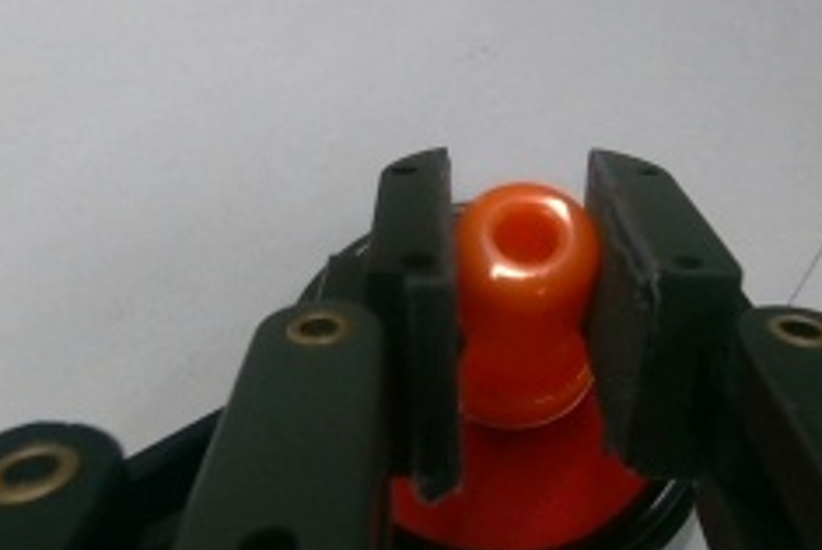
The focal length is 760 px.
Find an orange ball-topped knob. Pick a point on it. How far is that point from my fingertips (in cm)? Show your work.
Where the fingertips would meet: at (499, 258), depth ≈ 10.8 cm
Orange ball-topped knob: at (522, 232), depth ≈ 9.8 cm
Forward = object depth - fingertip depth = 9.8 - 10.8 = -1.0 cm
Right of the fingertips ≈ 0.3 cm
Down from the fingertips ≈ -0.3 cm
Total distance = √(forward² + right² + down²) = √((-1.0)² + 0.3² + (-0.3)²) = 1.1 cm
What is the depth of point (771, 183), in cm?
15.7
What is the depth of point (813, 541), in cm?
5.6
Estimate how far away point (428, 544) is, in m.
0.102
